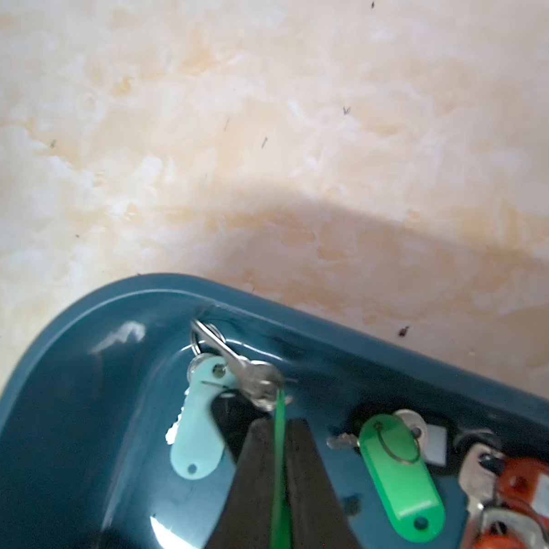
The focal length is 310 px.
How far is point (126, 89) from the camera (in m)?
0.189
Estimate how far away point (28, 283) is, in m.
0.171
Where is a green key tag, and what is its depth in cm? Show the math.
Pixel: (388, 444)
Edge pixels: (376, 489), (426, 467)
Size in pixels = √((426 − 376)² + (489 − 467)²) = 55 px
True size ≈ 2.1 cm
Depth = focal length × true size / size in pixels = 310 × 2.1 / 55 = 11.8 cm
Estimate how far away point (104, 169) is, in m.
0.180
